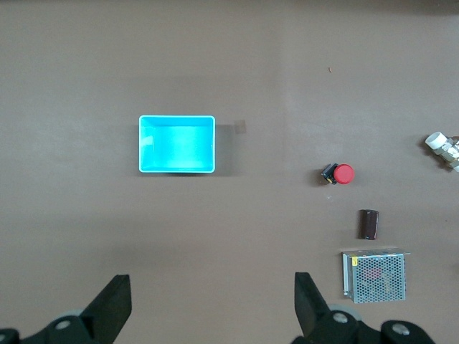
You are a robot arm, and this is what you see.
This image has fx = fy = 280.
How long is the small dark brown block? No need to be exact. Answer in a sentence. Answer: From one end to the other, the small dark brown block is roughly 0.06 metres.
What's the z-distance of the small dark brown block from the camera? No need to be exact. Answer in a sentence. Answer: The depth of the small dark brown block is 0.59 metres.
